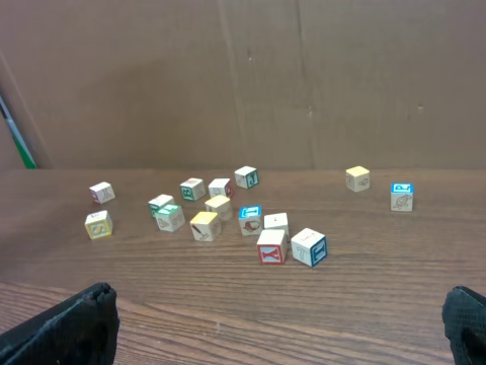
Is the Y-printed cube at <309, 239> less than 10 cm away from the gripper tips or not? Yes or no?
no
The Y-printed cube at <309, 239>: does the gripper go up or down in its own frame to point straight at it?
down
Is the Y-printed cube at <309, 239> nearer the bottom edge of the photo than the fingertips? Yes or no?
no
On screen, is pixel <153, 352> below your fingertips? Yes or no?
yes
